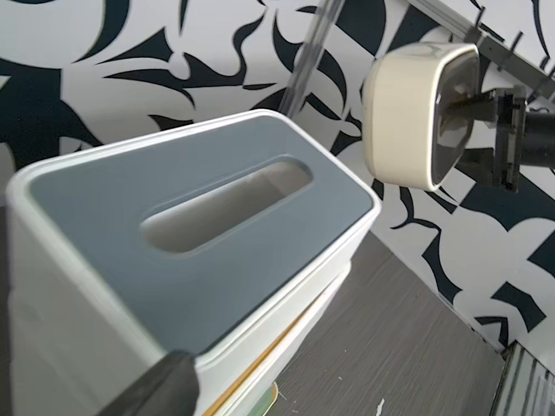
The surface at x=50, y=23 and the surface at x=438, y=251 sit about 30.6 inches from each other.
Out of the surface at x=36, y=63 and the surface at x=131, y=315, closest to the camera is the surface at x=131, y=315.
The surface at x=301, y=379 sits 22.8 inches from the camera.
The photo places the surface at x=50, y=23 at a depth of 21.4 inches.
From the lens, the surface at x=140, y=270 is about 7.2 inches away.
